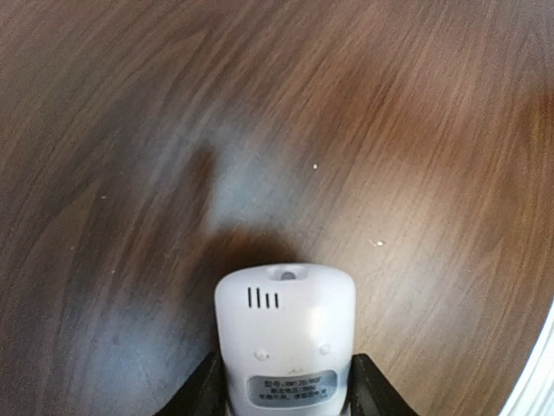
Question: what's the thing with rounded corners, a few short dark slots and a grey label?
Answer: it looks like a white handheld device, probably a remote control.

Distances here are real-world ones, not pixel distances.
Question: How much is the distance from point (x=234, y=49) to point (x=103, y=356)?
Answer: 14.6 cm

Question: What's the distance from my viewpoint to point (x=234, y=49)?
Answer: 11.4 cm

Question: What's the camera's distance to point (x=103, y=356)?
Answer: 9.9 cm

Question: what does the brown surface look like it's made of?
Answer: wood, or a wood-look finish

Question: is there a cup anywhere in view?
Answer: no, there's no cup in view.

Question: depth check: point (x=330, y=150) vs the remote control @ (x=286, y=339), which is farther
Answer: point (x=330, y=150)

